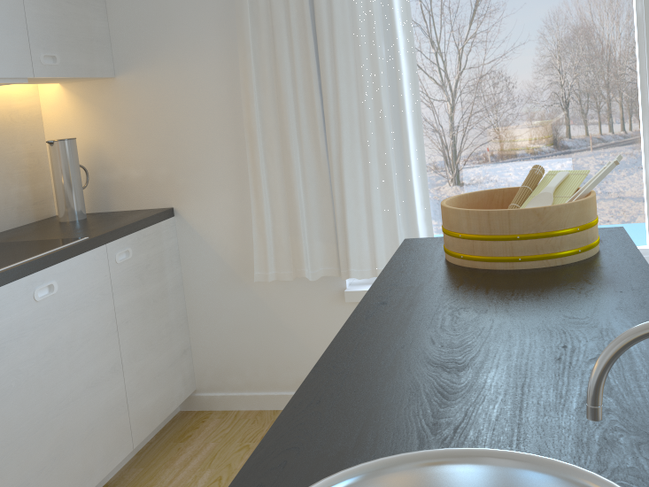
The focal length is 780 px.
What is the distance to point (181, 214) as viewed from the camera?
3.54 m

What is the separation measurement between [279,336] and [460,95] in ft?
4.34

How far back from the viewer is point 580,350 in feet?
4.01

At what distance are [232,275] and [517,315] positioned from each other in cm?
224

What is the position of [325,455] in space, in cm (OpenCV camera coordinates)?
(0, 26, 97)

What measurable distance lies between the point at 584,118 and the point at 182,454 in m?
2.12

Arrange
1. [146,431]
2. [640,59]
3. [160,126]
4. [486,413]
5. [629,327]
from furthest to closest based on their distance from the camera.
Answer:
[160,126] > [146,431] > [640,59] > [629,327] > [486,413]

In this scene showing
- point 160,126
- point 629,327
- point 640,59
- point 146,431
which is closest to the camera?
point 629,327

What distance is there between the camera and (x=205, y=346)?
11.9ft

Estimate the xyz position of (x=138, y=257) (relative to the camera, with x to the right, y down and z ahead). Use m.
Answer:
(-0.75, 0.05, 3.22)

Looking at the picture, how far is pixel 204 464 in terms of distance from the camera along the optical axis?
3.16 metres

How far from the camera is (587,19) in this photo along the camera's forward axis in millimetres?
3037

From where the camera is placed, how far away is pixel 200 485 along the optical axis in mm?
2994

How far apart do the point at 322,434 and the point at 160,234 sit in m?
2.50

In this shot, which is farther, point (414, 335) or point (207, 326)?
point (207, 326)

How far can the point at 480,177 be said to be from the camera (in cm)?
327

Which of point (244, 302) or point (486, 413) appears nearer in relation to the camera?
point (486, 413)

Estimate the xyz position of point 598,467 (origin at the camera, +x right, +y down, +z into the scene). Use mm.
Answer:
(300, 244, 866)

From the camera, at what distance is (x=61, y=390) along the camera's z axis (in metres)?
2.68

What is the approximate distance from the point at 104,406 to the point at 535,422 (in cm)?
225

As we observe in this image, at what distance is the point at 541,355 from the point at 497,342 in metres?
0.10

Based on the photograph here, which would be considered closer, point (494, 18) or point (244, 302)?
point (494, 18)

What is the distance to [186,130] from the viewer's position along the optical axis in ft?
11.3
